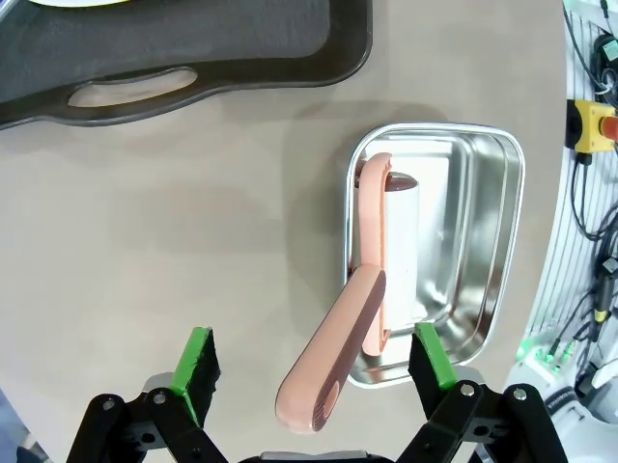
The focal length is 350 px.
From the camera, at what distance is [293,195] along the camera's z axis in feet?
0.777

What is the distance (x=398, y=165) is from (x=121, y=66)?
20.1 centimetres

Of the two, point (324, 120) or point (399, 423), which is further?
point (399, 423)

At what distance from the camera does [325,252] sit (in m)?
0.257

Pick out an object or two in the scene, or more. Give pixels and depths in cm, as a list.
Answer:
- brown table (192, 212): 22.8 cm
- pink roller handle (332, 371): 13.5 cm

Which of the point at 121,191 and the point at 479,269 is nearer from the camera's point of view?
the point at 121,191

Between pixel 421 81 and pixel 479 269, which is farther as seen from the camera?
pixel 479 269

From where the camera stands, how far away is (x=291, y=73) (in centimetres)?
18.8

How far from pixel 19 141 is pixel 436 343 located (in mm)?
281

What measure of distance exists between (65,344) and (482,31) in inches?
16.90

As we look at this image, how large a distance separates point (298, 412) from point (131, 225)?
17.2 cm

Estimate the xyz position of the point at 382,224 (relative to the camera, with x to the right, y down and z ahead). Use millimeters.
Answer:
(42, -7, 194)

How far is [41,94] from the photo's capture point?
17.0 centimetres

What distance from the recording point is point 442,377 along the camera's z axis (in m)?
0.102

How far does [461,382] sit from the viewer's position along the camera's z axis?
97 millimetres

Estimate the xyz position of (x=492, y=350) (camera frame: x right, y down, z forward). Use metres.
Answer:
(0.207, 0.127, 0.341)

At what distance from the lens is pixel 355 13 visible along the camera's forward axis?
18.1cm

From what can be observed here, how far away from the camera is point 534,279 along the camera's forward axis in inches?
12.50
